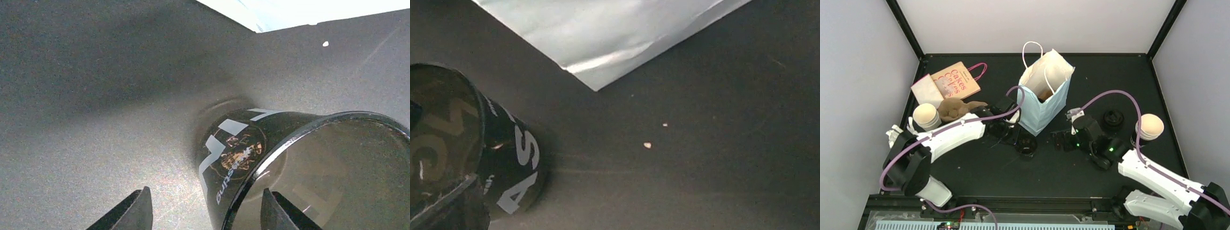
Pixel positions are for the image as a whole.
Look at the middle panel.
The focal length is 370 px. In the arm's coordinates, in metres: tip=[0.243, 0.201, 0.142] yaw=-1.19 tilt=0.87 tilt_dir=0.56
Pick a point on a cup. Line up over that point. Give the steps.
Cup: pixel (490, 163)
Going straight down, the gripper lands at: (703, 213)
Offset right in the image ≈ -0.089 m
Offset up in the image ≈ 0.020 m
Image right, in the arm's axes = (cos(yaw), sin(yaw)) = (cos(-1.19), sin(-1.19)) = (0.372, -0.928)
Image up, in the arm's axes = (-sin(yaw), cos(yaw)) = (0.928, 0.372)
Move = offset right × image right + offset up × image up = -0.089 × (0.372, -0.928) + 0.020 × (0.928, 0.372) = (-0.015, 0.090) m
Goal = tip + move = (0.243, 0.201) + (-0.015, 0.090) = (0.228, 0.291) m
Length of the move = √((-0.015)² + 0.090²) = 0.091 m
Already lined up (within 0.02 m)? 0.091 ≥ 0.02, so no
